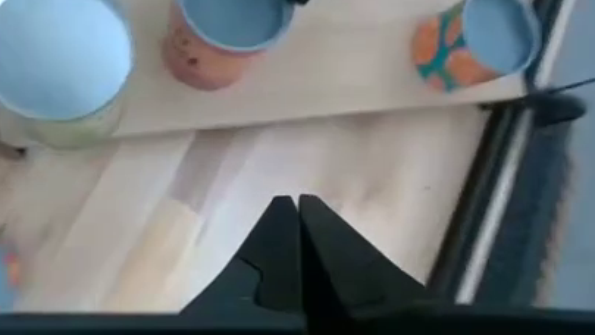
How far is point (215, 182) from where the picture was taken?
35.7 cm

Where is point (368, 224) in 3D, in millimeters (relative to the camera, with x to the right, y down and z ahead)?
(56, 45, 402)

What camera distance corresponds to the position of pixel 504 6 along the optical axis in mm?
348

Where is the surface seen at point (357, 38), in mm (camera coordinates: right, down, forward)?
(44, -98, 364)

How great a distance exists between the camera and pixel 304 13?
349mm

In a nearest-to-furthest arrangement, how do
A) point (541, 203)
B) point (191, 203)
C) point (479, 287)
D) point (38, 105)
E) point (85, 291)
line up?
point (38, 105), point (85, 291), point (191, 203), point (479, 287), point (541, 203)

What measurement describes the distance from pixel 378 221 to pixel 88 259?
227 millimetres

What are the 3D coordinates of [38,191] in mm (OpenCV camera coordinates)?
(-177, 17, 309)

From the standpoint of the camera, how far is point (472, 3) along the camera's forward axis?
338 mm

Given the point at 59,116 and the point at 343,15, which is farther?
the point at 343,15

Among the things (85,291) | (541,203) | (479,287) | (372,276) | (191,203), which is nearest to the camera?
(372,276)

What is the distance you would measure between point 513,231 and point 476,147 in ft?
0.26

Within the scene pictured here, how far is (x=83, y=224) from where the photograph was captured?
0.32 metres

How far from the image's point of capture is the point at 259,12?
0.25 meters

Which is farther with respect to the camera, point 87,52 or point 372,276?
point 87,52

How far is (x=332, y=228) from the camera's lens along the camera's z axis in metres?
0.09

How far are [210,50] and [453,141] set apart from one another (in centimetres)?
27.1

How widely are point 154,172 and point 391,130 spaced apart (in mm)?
204

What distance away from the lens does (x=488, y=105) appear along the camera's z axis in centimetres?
45.9

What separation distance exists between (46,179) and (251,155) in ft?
0.49

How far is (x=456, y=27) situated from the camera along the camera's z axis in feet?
1.11

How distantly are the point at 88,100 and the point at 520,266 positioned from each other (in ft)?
1.29

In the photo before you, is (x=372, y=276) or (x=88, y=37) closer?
(x=372, y=276)
